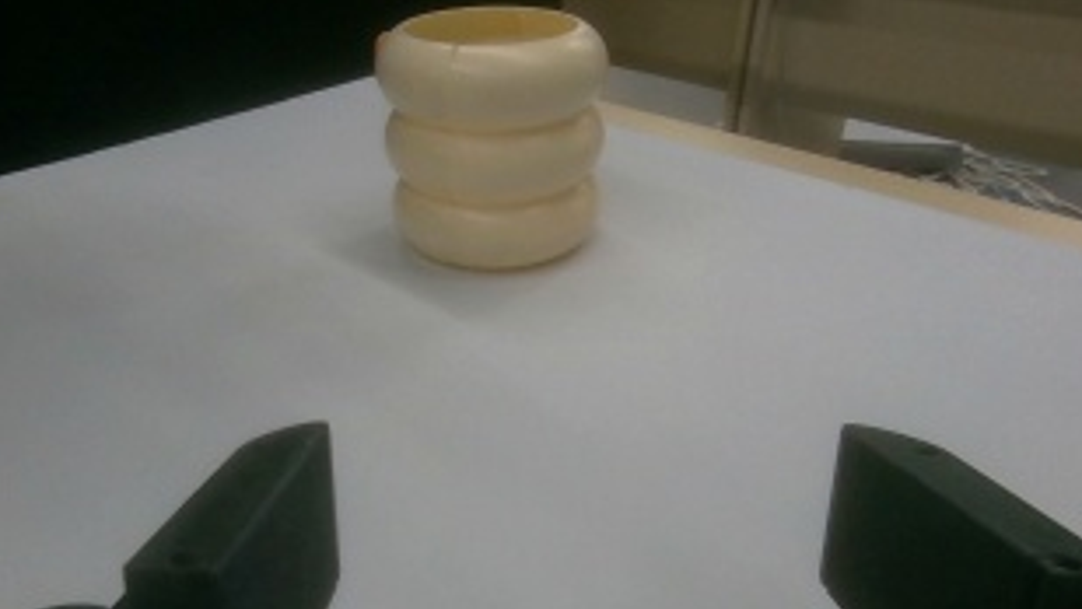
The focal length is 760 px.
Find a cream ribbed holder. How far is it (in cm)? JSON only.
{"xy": [488, 71], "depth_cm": 30.2}
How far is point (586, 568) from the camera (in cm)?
22.1
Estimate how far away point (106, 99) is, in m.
0.588
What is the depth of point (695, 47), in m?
1.413
